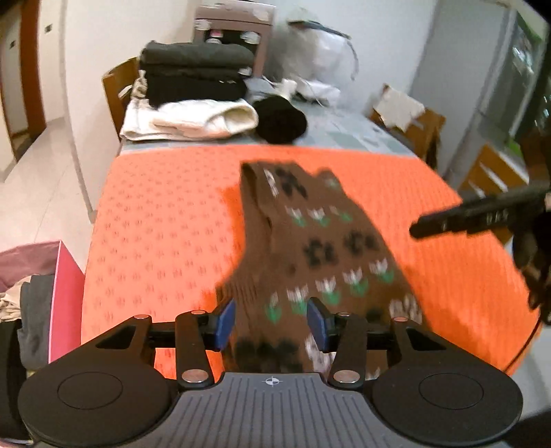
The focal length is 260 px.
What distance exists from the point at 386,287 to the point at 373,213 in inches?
7.31

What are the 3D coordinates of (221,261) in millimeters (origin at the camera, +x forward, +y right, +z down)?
(289, -57, 23)

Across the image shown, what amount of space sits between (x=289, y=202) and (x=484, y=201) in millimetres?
237

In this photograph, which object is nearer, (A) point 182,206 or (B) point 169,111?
(A) point 182,206

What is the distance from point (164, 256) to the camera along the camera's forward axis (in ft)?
0.905

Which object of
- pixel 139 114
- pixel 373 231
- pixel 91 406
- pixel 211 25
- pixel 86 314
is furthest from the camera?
pixel 211 25

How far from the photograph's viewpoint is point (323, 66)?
735mm

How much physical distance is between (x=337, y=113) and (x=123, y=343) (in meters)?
0.923

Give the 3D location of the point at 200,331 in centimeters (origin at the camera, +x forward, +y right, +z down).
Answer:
(9.6, -2.9, 3.6)

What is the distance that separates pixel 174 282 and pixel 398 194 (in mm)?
449

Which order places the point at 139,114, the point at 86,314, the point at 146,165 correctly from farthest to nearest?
the point at 139,114, the point at 146,165, the point at 86,314

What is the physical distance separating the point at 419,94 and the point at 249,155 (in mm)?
1426

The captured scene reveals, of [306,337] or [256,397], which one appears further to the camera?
[306,337]

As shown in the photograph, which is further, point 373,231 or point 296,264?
point 373,231

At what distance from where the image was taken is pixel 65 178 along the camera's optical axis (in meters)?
1.472

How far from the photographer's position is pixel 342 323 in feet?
0.328

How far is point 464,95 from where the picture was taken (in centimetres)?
94.3

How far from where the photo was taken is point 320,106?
2.727 ft

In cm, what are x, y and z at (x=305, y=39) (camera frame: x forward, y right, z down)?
(68.4, 11.1, -68.7)

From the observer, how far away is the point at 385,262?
0.934 ft

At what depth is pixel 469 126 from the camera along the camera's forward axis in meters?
0.979

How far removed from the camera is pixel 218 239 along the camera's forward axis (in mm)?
309

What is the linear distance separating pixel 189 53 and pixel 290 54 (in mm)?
542
